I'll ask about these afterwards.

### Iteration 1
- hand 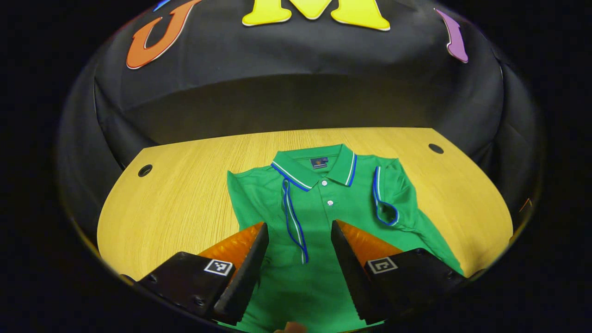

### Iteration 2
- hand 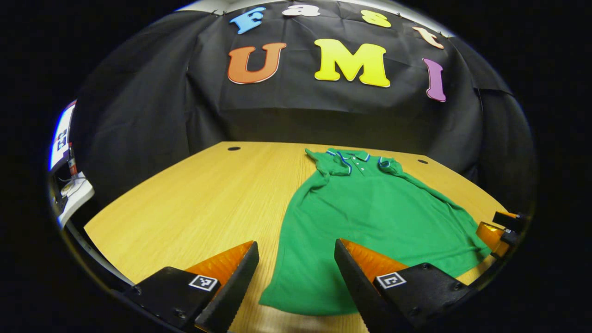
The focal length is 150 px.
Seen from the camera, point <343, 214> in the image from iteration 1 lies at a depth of 22.8 centimeters.
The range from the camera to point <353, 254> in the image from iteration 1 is 7.9 centimeters.
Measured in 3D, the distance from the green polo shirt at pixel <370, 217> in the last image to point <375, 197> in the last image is 7.1 centimeters.
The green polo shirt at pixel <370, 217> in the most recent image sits 21.1 centimeters from the camera.
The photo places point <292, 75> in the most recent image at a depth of 52.9 centimeters.
